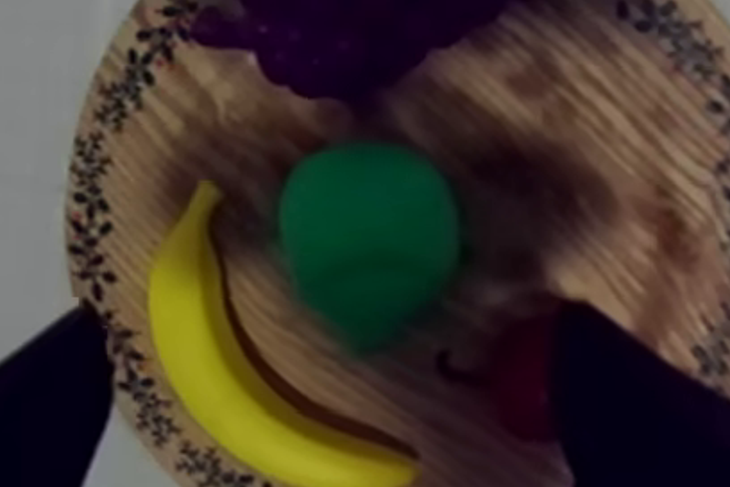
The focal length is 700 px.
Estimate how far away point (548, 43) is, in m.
0.252
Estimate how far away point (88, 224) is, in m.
0.293
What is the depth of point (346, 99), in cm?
27.3
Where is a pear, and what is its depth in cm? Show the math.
Position in the image: (371, 242)
Edges: (299, 164), (436, 301)
Apparent span = √((436 − 299)² + (301 − 164)²) = 194 px
Real span ≈ 6.4 cm
Distance from the camera = focal length × real span ÷ apparent span = 700 × 6.4 ÷ 194 = 23.1 cm
